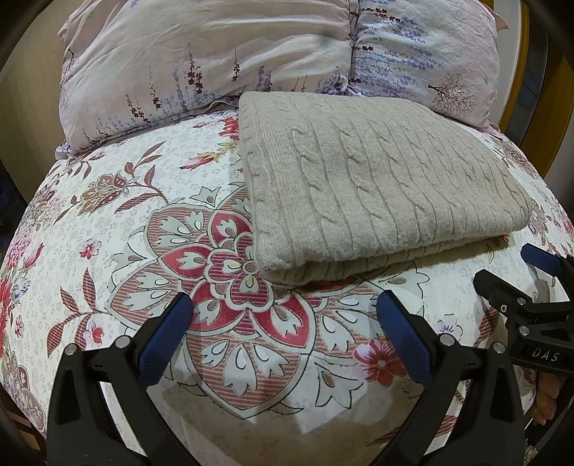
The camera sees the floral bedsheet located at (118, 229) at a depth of 14.3 cm.
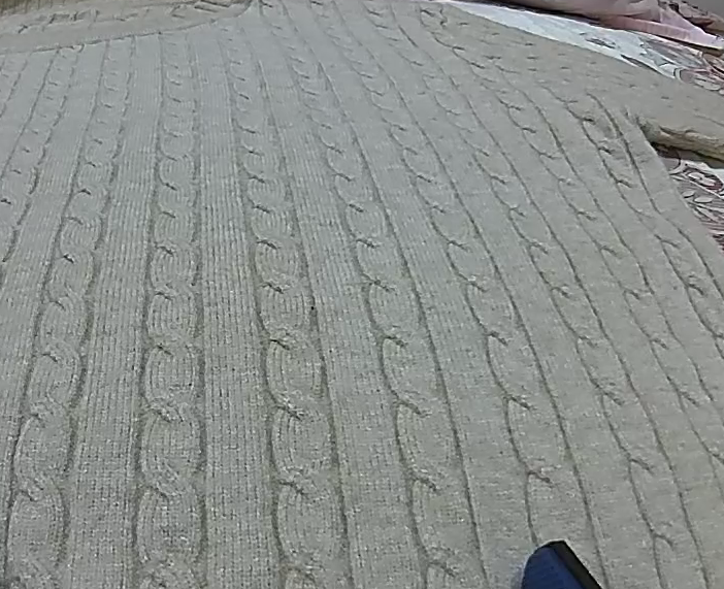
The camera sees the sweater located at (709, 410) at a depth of 14.2 cm.
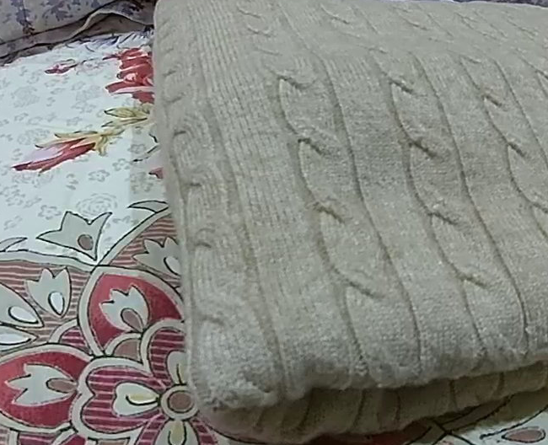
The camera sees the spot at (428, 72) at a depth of 13.5 cm.
